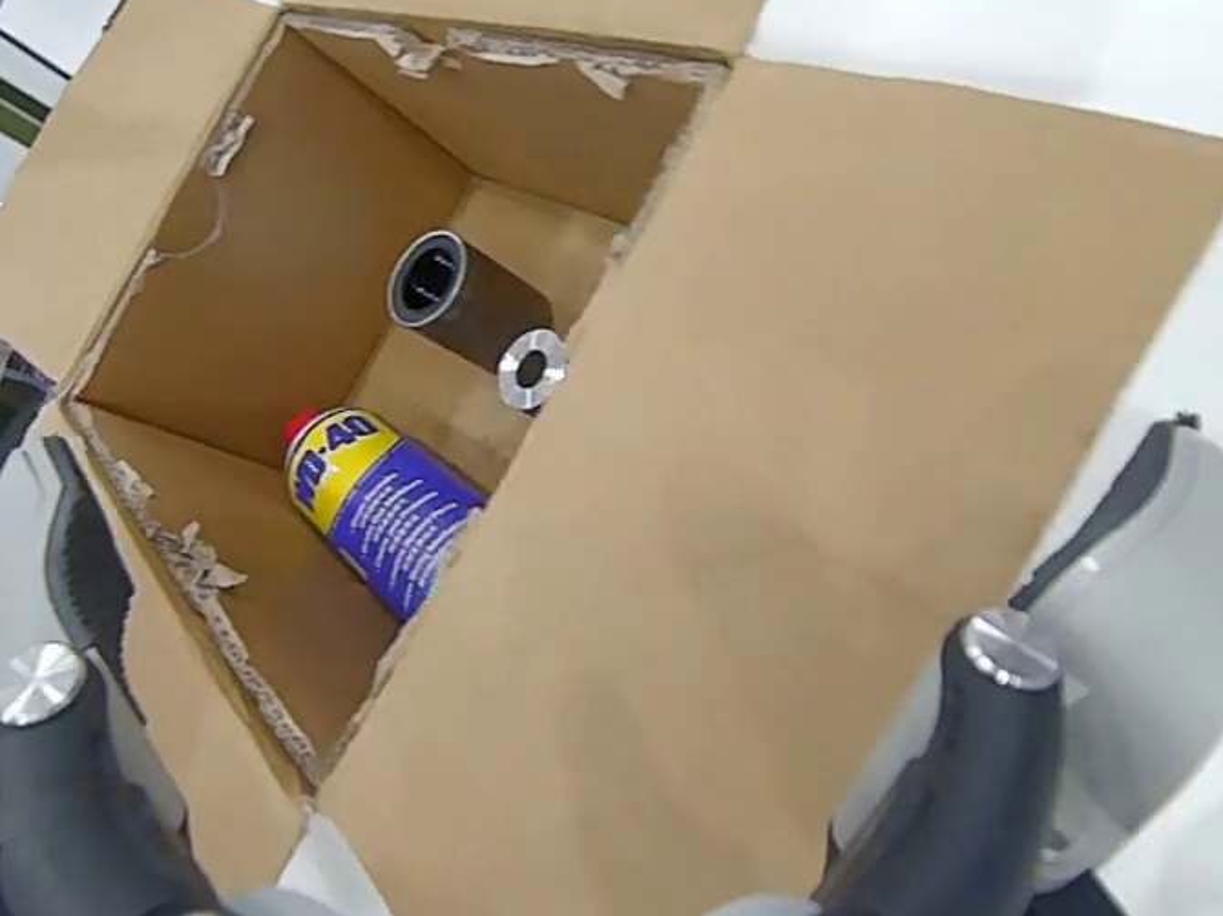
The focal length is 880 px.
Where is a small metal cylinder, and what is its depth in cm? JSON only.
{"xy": [449, 291], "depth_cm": 41.1}
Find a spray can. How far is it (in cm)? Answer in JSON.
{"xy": [376, 491], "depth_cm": 40.1}
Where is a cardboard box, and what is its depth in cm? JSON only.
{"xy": [855, 318], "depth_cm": 18.3}
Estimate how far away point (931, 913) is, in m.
0.064
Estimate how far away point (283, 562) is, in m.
0.381
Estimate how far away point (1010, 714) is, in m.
0.073
